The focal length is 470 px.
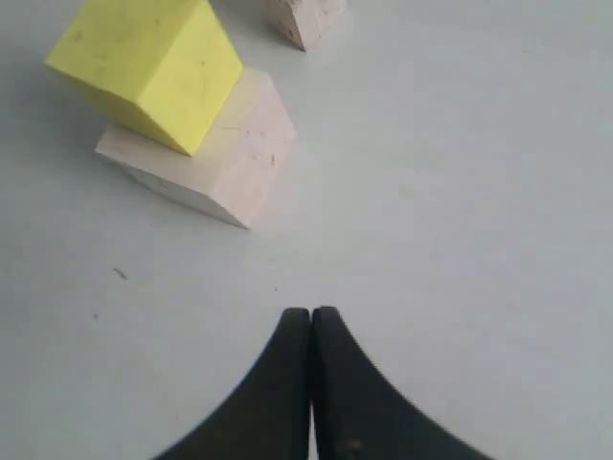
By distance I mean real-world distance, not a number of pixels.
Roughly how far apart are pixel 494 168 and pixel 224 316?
0.201 metres

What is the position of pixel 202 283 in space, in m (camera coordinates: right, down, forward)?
(-0.071, 0.049, 0.325)

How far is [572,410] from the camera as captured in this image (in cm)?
25.5

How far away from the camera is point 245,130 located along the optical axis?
0.882 feet

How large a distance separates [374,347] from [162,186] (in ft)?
0.548

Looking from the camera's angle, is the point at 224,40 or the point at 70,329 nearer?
the point at 224,40

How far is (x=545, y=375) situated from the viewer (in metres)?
0.263

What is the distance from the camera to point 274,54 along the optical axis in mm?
372

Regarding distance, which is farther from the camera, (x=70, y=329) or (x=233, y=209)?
(x=70, y=329)

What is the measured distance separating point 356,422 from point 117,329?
298 mm

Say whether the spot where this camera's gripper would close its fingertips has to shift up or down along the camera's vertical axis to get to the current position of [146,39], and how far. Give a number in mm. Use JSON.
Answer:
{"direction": "up", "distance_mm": 114}

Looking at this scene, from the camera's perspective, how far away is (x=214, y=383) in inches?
11.89

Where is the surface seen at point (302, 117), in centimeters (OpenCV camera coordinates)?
(-0.2, -7.0, 35.0)

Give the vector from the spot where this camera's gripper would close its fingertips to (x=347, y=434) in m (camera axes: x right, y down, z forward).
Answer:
(0.004, -0.003, -0.055)

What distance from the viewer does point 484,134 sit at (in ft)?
1.035

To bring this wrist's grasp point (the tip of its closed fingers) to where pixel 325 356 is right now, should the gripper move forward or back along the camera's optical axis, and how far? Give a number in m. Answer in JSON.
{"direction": "back", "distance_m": 0.029}

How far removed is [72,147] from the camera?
1.271 feet

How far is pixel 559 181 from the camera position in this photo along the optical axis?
29.6 cm

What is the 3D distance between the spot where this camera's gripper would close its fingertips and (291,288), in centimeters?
19.1

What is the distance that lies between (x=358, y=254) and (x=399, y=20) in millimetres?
183

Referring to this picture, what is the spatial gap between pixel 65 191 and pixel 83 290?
0.279 feet

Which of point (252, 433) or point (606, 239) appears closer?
point (252, 433)

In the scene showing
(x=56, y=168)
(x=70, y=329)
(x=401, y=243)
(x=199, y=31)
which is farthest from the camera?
(x=56, y=168)

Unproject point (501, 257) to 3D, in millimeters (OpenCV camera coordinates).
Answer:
(119, 27, 288)

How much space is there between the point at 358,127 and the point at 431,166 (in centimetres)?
5.9

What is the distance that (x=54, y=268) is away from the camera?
0.355 meters

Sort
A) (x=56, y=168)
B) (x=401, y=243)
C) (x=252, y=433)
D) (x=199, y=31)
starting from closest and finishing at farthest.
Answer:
(x=252, y=433), (x=199, y=31), (x=401, y=243), (x=56, y=168)
